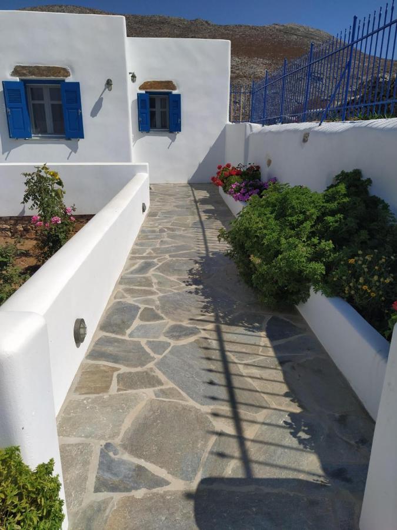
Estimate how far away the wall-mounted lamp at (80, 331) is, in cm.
328.5
